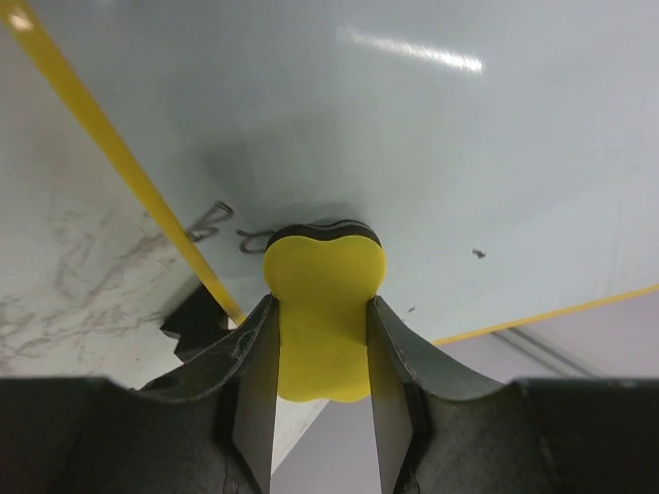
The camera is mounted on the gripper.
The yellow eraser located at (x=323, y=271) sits 13 cm from the camera.
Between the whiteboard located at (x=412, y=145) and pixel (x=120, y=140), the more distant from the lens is the whiteboard located at (x=412, y=145).
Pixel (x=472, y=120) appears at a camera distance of 12 cm.
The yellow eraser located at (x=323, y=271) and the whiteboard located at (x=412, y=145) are 5 cm apart.
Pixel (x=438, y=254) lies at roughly 17 cm from the camera.
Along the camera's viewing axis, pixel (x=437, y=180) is 14 cm out.
